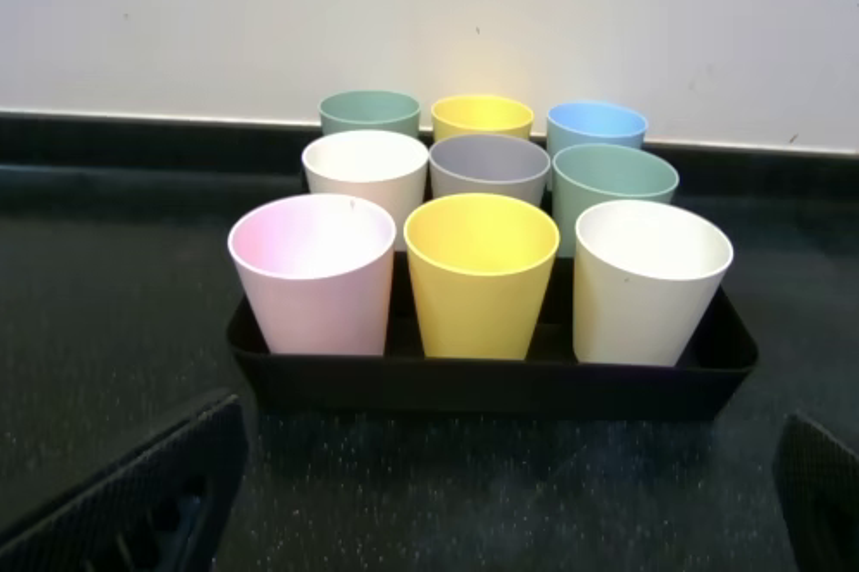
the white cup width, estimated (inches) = 2.8
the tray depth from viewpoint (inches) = 10.9
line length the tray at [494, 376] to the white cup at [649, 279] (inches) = 3.5
